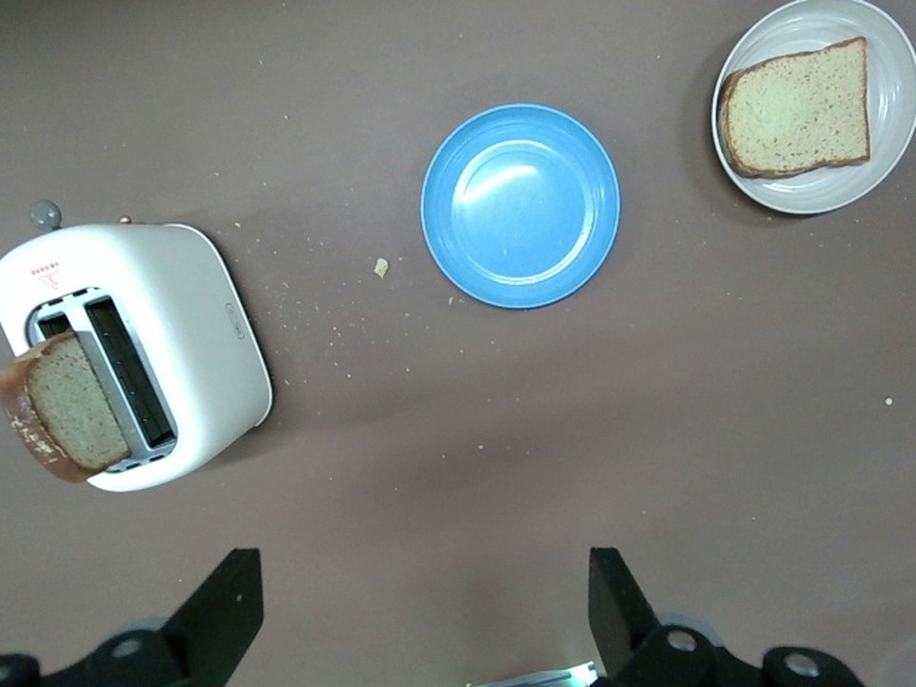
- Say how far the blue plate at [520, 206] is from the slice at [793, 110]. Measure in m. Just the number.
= 0.281
